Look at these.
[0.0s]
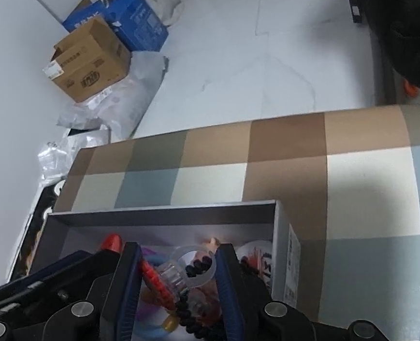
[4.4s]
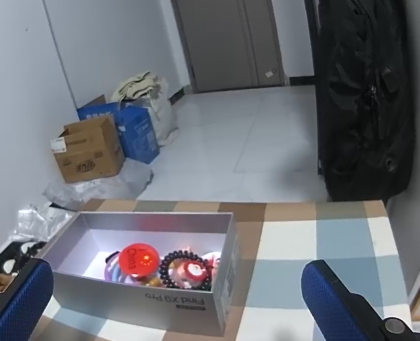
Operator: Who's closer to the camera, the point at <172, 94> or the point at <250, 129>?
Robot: point at <250, 129>
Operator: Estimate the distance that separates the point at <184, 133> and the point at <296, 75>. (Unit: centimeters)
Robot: 122.1
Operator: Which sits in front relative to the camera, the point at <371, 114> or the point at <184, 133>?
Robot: point at <371, 114>
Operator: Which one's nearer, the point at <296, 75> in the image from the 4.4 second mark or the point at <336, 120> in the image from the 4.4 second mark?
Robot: point at <336, 120> in the image from the 4.4 second mark
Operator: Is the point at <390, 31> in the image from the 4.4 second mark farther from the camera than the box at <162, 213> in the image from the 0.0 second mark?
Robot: yep
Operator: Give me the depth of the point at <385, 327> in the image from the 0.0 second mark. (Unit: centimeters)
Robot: 13.1
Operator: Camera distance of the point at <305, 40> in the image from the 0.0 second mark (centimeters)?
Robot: 92.3
